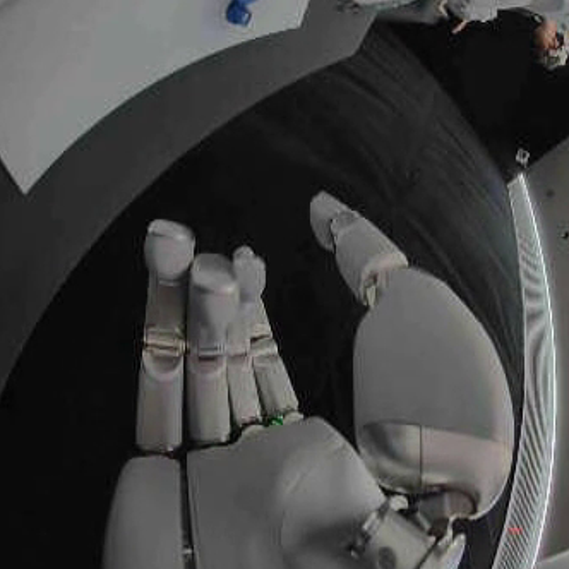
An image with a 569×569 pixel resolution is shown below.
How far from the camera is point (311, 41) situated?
1.182 feet

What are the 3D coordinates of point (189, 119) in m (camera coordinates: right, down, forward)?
(-0.125, -0.170, 0.257)

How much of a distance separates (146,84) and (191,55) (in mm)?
56

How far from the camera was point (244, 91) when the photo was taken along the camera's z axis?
12.57 inches

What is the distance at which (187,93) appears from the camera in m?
0.223

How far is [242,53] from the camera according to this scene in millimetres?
250

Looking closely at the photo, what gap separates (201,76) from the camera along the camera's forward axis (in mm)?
221

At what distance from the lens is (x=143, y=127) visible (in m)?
0.198

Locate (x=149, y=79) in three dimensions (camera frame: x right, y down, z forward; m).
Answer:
(-0.128, -0.151, 0.163)

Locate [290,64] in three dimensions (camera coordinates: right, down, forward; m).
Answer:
(0.005, -0.340, 0.368)

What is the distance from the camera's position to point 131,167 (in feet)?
0.714

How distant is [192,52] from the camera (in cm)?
18.2

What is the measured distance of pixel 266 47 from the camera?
0.911 ft
